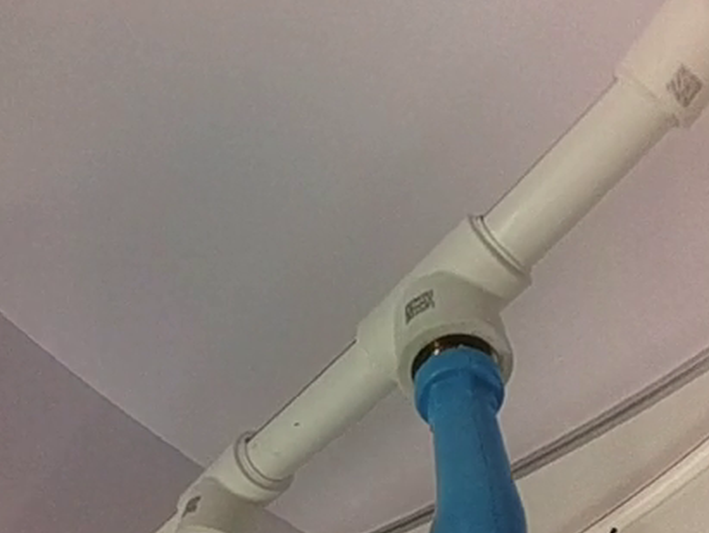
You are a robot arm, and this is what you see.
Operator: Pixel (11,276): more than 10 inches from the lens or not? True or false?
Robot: True.
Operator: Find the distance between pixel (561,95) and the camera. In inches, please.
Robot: 19.4
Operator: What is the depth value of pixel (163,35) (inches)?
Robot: 22.0
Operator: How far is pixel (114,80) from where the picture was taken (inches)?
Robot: 23.8
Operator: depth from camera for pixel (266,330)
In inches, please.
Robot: 29.5
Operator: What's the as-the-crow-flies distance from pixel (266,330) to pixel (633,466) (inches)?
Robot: 18.5
